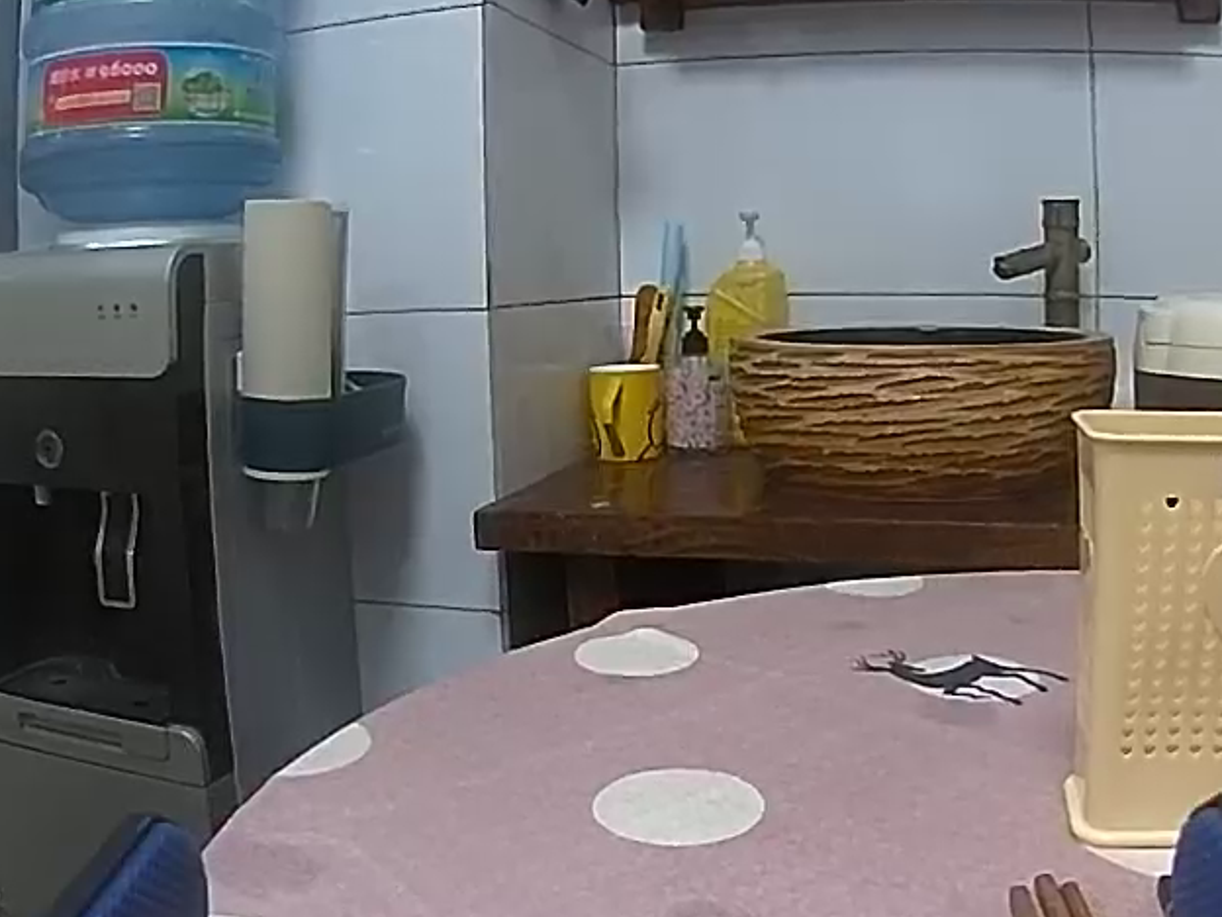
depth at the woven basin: 41.4 in
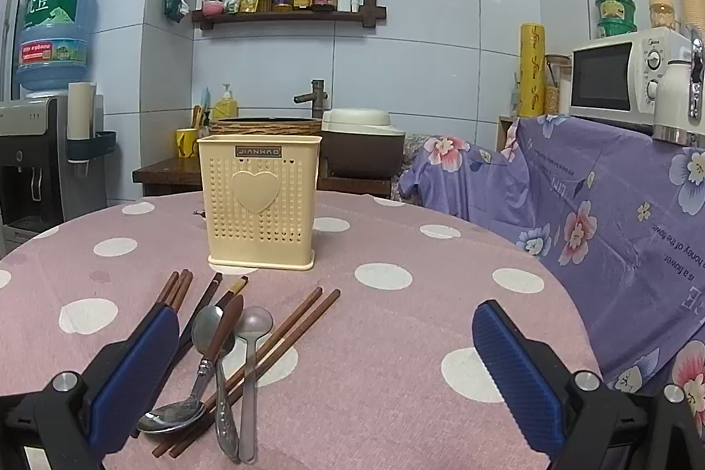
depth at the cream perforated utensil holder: 16.0 in
